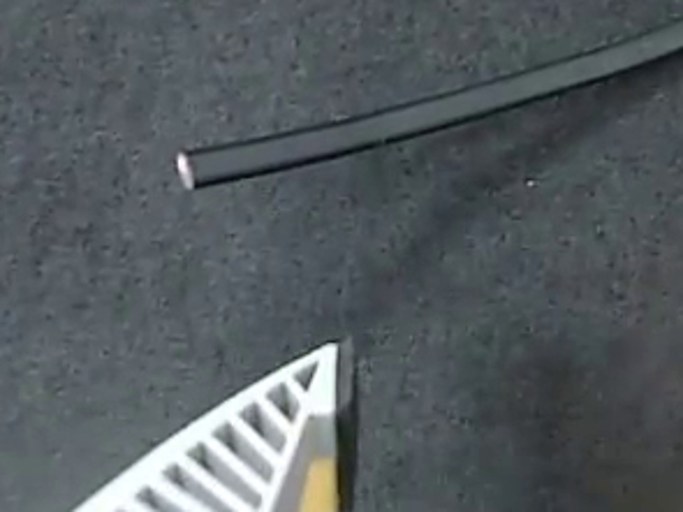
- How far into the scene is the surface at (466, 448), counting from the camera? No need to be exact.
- The depth at the surface at (466, 448) is 16 centimeters.
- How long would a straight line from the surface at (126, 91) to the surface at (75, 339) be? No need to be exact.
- The Euclidean distance from the surface at (126, 91) to the surface at (75, 339) measures 4 centimeters.
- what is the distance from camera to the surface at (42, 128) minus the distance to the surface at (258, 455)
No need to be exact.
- With the surface at (258, 455) set to zero depth, the surface at (42, 128) sits at 7 centimeters.
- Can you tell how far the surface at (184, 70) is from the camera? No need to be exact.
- The depth of the surface at (184, 70) is 18 centimeters.
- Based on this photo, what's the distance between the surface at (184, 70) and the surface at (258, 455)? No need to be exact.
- Taking depth into account, the surface at (184, 70) and the surface at (258, 455) are 9 centimeters apart.
